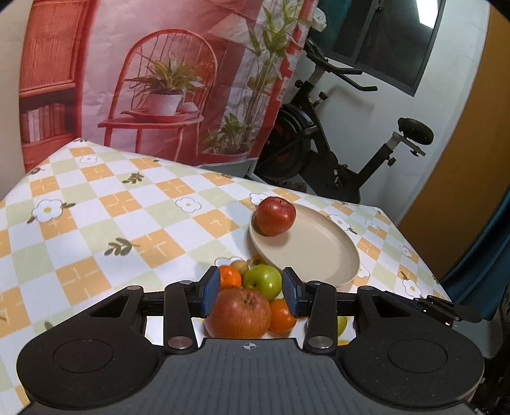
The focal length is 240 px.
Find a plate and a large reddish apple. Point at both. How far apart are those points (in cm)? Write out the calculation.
Plate: at (319, 251), depth ≈ 38.9 cm
Large reddish apple: at (275, 214), depth ≈ 34.5 cm
Difference across the image ≈ 10.3 cm
Depth difference = 38.9 - 34.5 = 4.4 cm
Straight-line distance = sqrt(difference across the image^2 + depth difference^2) = sqrt(10.3^2 + 4.4^2) = 11.2 cm
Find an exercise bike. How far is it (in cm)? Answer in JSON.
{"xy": [287, 154], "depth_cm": 142.3}
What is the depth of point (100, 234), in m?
0.271
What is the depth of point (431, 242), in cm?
73.7
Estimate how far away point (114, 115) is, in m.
0.657
